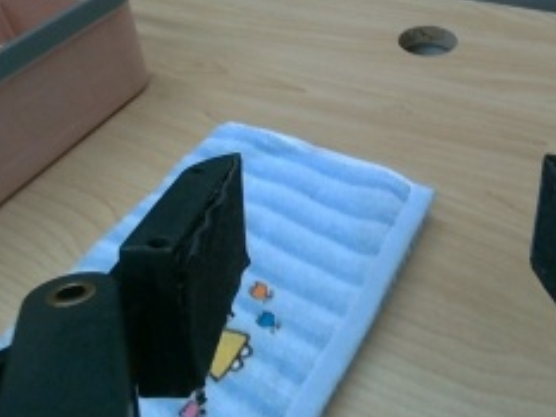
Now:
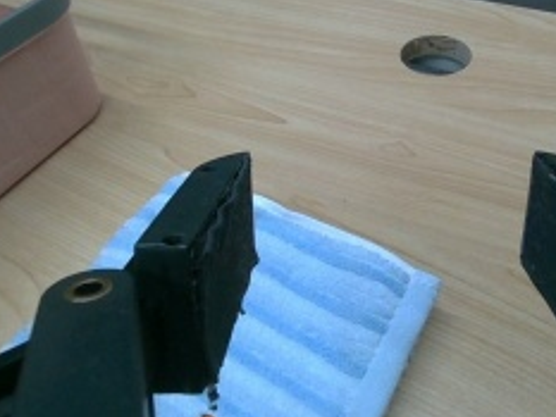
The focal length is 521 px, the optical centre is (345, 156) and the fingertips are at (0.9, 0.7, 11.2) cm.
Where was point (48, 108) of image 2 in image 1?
[111, 77]
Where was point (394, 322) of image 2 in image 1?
[400, 218]
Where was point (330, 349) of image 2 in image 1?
[351, 239]
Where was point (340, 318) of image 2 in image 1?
[358, 218]
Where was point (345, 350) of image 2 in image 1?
[362, 238]
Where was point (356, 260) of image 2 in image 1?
[369, 177]
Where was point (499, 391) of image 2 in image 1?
[480, 270]
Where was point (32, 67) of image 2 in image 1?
[102, 41]
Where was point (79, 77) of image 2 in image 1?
[134, 54]
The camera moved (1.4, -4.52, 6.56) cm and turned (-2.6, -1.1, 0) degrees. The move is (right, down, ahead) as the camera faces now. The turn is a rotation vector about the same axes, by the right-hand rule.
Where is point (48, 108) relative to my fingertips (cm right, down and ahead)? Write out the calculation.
Same point in image 1: (111, 77)
Lens distortion: small
With the camera's turn undone = (111, 77) rotated by (2.6, 1.1, 0) degrees = (121, 53)
Shift in x = 121 − 48 = 73 px
Pixels from centre = 121 − 345 = -224 px
Depth = (focal length × move right − pixels from centre × move ahead) ÷ shift = (521 × 1.4 − (-224) × 6.56) ÷ 73 = (729.4 − (-1469.44)) ÷ 73 = 2198.84 ÷ 73 = 30.1 cm
Right of the camera = (x − centre x) × depth ÷ focal length = (48 − 345) × 30.1 ÷ 521 = -17.2 cm
Down from the camera = (y − centre y) × depth ÷ focal length = (108 − 156) × 30.1 ÷ 521 = -2.8 cm
From the fingertips = (right, down, depth) − fingertips = (-17.2, -2.8, 30.1) − (0.9, 0.7, 11.2) = (-18.1, -3.5, 18.9) cm
Between the fingers? no
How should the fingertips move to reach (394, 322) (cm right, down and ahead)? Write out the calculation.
Same point in image 1: (400, 218)
Lens distortion: small
With the camera's turn undone = (400, 218) rotated by (2.6, 1.1, 0) degrees = (410, 194)
Shift in y = 194 − 322 = -128 px
Pixels from centre = 194 − 156 = 38 px
Depth = (focal length × move down − pixels from centre × move ahead) ÷ shift = (521 × (-4.52) − 38 × 6.56) ÷ (-128) = (-2354.92 − 249.28) ÷ (-128) = -2604.2 ÷ (-128) = 20.3 cm
Right of the camera = (x − centre x) × depth ÷ focal length = (394 − 345) × 20.3 ÷ 521 = 1.9 cm
Down from the camera = (y − centre y) × depth ÷ focal length = (322 − 156) × 20.3 ÷ 521 = 6.5 cm
From the fingertips = (right, down, depth) − fingertips = (1.9, 6.5, 20.3) − (0.9, 0.7, 11.2) = (1.0, 5.8, 9.1) cm
Between the fingers? no
